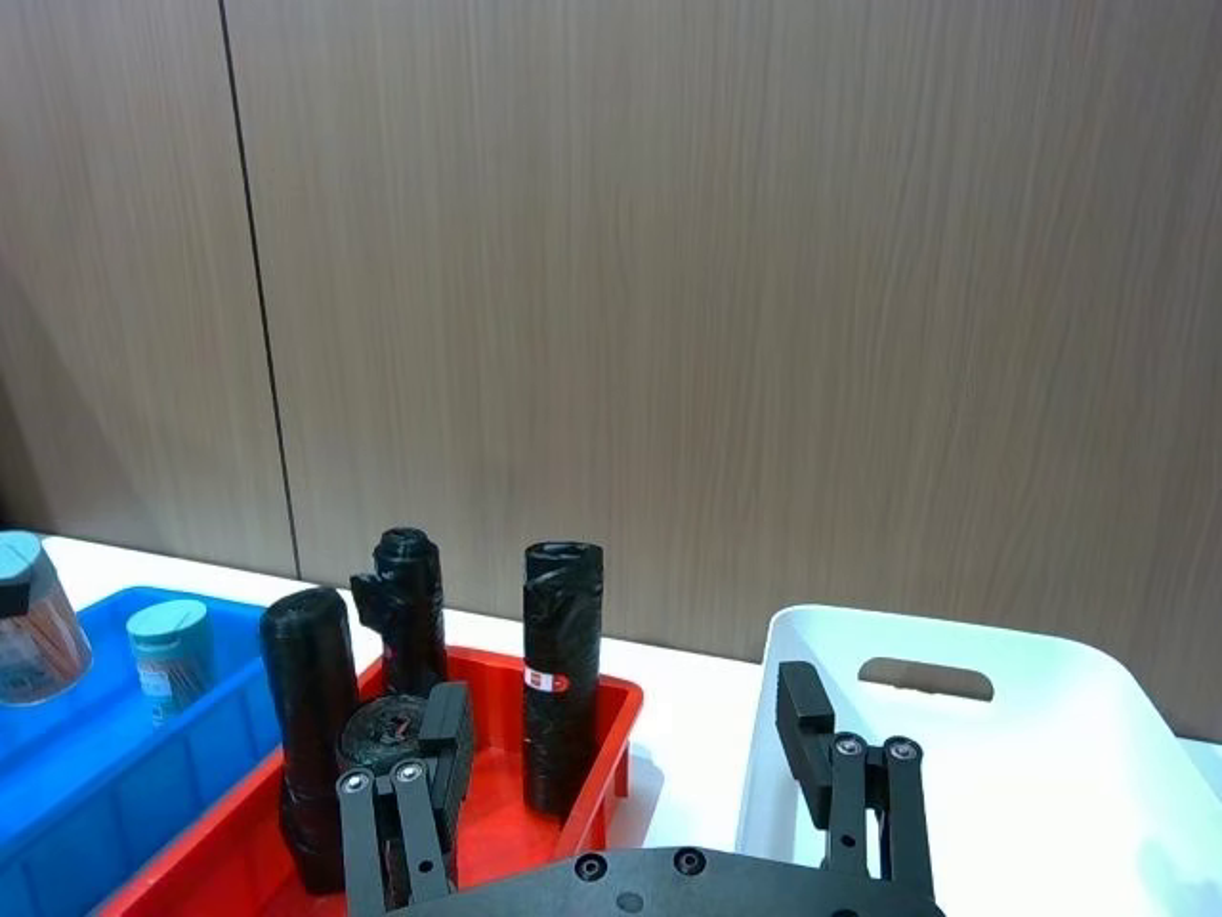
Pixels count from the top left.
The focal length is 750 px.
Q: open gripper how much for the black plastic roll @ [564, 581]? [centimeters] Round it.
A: 4 cm.
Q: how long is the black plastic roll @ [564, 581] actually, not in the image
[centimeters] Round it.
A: 16 cm.
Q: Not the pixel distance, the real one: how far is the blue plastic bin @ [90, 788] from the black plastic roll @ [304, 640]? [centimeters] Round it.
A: 14 cm.
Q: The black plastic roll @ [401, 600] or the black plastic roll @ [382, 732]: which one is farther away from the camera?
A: The black plastic roll @ [401, 600].
